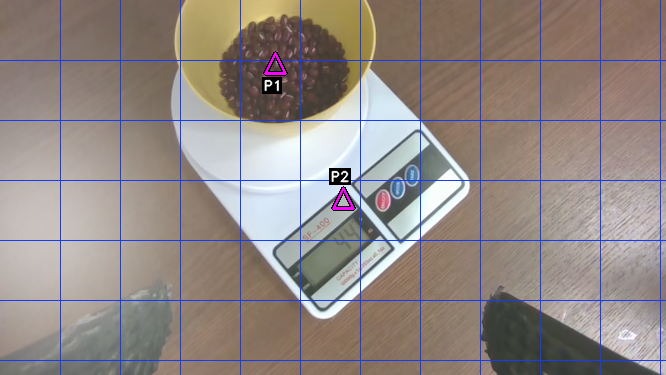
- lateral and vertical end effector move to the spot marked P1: left by 4.0cm / up by 4.7cm
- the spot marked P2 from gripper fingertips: 15.0cm
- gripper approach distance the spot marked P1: 17.6cm
